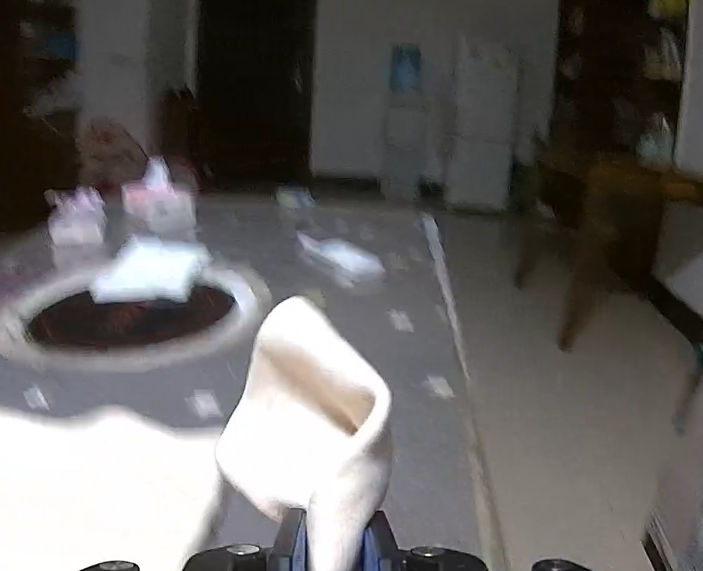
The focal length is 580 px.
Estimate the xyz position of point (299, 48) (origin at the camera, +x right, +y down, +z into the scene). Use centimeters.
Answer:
(-42.3, -204.7, 468.8)

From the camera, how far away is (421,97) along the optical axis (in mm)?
4724

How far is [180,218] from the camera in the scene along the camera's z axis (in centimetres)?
95.0

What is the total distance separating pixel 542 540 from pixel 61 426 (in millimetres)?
1167

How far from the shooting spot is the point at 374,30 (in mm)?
4612

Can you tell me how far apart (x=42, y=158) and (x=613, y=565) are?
4052mm

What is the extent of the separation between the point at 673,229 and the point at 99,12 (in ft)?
13.43

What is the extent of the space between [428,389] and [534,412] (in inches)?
56.37

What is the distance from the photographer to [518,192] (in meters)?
4.64

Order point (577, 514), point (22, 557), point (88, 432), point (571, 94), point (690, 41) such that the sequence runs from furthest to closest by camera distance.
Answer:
point (571, 94)
point (690, 41)
point (577, 514)
point (88, 432)
point (22, 557)

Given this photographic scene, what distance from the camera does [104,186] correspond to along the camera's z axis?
149.75 inches

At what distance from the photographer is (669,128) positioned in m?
2.44

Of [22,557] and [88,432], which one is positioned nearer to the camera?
[22,557]

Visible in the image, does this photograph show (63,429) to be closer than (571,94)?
Yes

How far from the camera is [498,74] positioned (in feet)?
14.08

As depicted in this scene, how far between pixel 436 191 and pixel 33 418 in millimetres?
4713

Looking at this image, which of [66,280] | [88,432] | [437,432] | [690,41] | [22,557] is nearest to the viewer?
[22,557]

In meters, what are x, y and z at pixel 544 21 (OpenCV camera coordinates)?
(1.643, -2.339, 4.480)

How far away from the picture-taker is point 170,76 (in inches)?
173.26

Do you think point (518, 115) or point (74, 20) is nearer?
point (74, 20)

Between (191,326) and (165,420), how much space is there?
183 millimetres

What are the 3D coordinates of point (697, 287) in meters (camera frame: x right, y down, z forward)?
(1.626, -0.051, 2.402)

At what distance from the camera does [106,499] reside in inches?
11.68
